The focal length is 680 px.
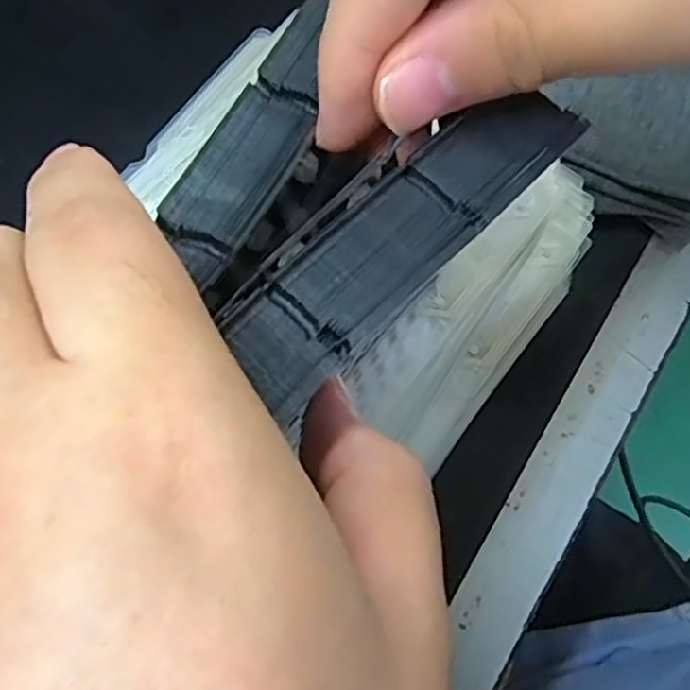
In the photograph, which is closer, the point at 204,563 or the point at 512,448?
the point at 204,563

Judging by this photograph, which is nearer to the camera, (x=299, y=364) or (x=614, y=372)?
(x=299, y=364)

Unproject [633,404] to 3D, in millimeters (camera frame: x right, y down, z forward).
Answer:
(110, 22, 261)

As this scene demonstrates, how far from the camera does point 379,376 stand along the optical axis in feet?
0.731

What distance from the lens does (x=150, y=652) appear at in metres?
0.074

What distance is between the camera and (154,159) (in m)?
0.247

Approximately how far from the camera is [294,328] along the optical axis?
119 millimetres

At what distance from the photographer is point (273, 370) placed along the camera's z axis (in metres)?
0.116

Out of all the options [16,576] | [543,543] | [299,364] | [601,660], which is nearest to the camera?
[16,576]

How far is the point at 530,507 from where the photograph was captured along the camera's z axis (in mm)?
250

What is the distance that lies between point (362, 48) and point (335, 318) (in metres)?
0.047

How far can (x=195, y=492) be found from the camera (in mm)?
82

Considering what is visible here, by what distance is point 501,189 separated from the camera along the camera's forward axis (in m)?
0.129

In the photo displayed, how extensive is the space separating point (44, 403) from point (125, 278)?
20 millimetres

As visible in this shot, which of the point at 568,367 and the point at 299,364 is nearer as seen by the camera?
the point at 299,364

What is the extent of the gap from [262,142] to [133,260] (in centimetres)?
4.1

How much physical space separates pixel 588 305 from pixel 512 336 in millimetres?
43

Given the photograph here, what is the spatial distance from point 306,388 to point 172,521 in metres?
0.041

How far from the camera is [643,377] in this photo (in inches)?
10.41

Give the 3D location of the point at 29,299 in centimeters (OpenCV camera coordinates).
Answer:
(-4.7, -0.7, 10.1)

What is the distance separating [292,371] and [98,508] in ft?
0.145

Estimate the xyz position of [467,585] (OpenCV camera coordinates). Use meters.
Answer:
(0.042, 0.083, 0.244)

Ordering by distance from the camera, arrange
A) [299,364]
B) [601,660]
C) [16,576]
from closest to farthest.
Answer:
[16,576], [299,364], [601,660]
